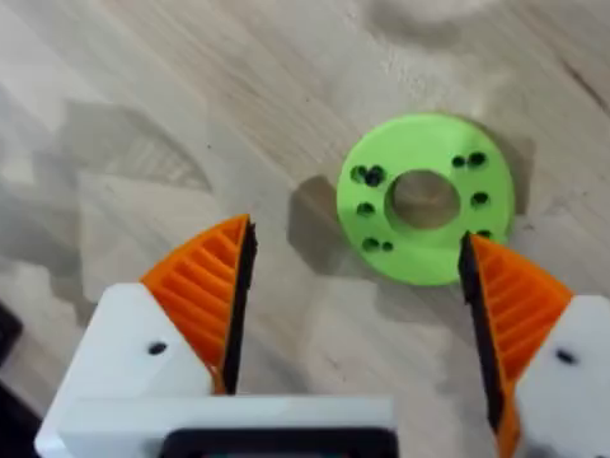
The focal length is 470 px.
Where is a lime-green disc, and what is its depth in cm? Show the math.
Position in the image: (431, 141)
Endpoints: (356, 249), (493, 144)
Span in pixels = √((493 - 356)² + (249 - 144)²) = 173 px
Actual span ≈ 8.8 cm
Depth = focal length · actual span / span in pixels = 470 · 8.8 / 173 = 23.9 cm
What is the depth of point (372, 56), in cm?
23.9
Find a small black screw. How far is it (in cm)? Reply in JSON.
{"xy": [158, 347], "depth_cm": 13.3}
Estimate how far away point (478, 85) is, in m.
0.231
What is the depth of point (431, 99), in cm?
23.8
